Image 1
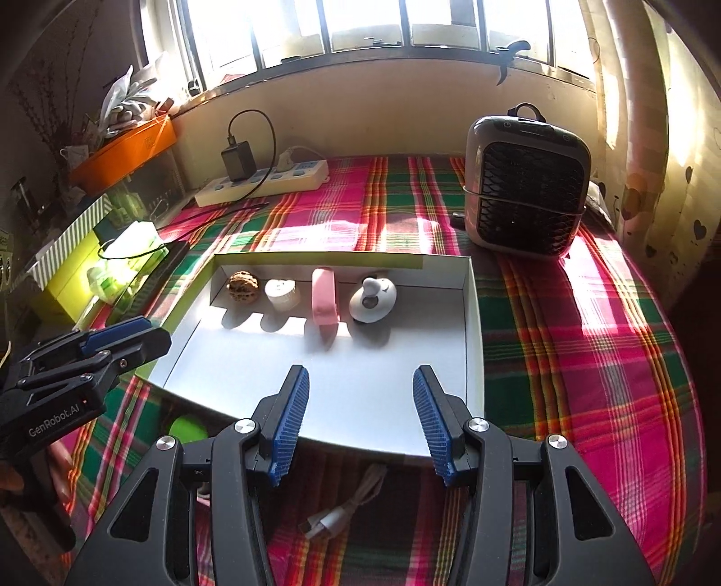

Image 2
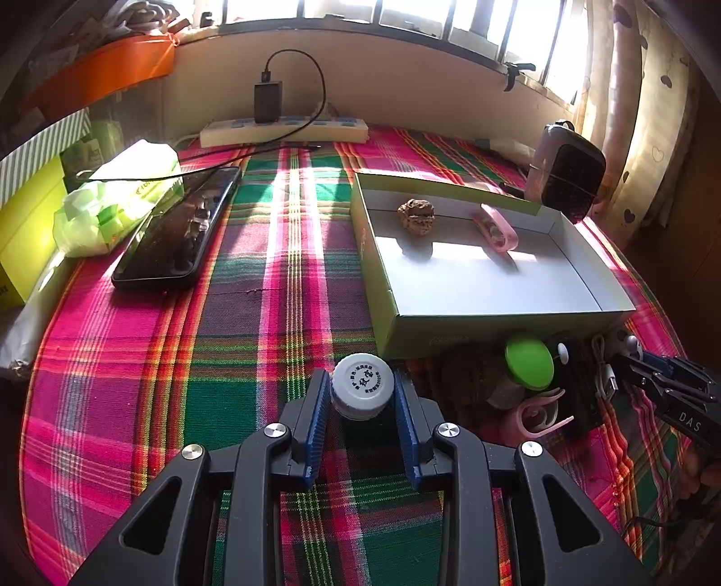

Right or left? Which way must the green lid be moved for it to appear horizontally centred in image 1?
right
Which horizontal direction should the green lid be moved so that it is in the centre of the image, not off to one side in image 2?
left
